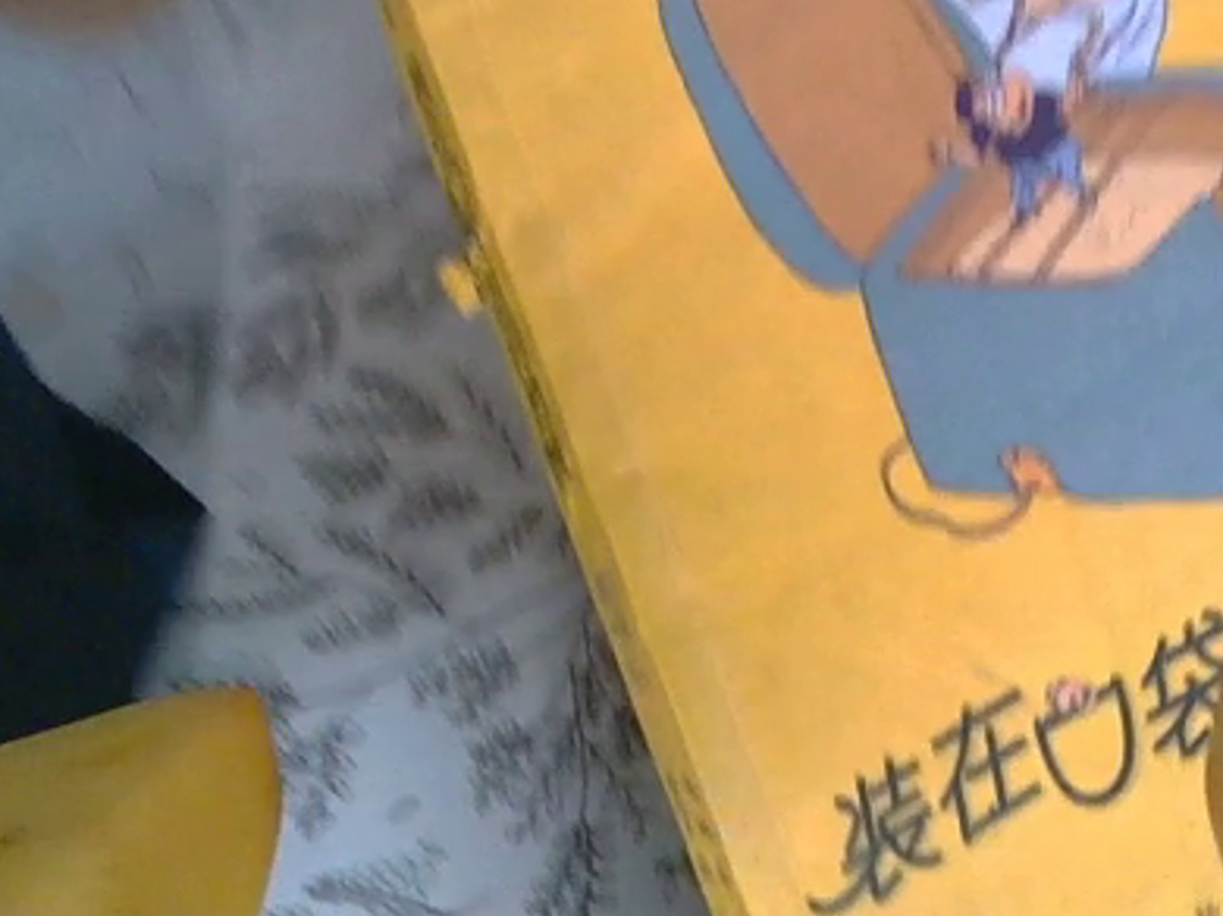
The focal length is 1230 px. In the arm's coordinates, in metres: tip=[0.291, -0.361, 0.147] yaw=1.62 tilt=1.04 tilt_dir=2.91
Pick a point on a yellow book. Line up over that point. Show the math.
Yellow book: at (961, 418)
Spot straight below the gripper: (403, 878)
Offset right in the picture ≈ 0.044 m
Offset up in the picture ≈ 0.047 m
Picture right, in the arm's axes = (cos(yaw), sin(yaw)) = (cos(1.62), sin(1.62)) = (-0.049, 0.999)
Picture up, in the arm's axes = (-sin(yaw), cos(yaw)) = (-0.999, -0.049)
Move = offset right × picture right + offset up × picture up = 0.044 × (-0.049, 0.999) + 0.047 × (-0.999, -0.049) = (-0.049, 0.042) m
Target = tip + move = (0.291, -0.361) + (-0.049, 0.042) = (0.242, -0.319) m
Length of the move = √((-0.049)² + 0.042²) = 0.065 m
Lined up to begin with (within 0.02 m)? 0.065 ≥ 0.02, so no
